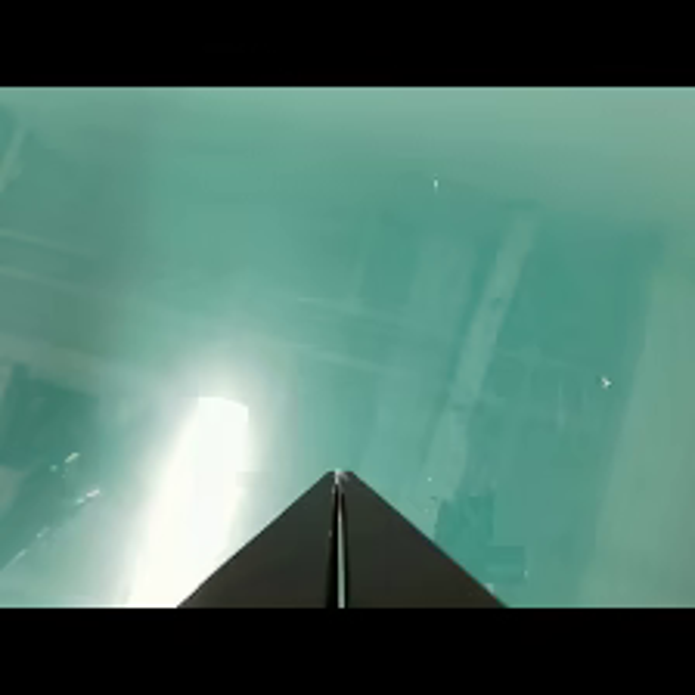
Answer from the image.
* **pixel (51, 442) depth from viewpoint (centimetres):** 42
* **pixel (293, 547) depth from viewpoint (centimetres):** 12
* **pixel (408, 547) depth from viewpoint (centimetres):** 13
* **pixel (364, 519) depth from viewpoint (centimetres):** 14
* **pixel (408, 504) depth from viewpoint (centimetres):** 39
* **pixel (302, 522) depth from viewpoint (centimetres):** 14
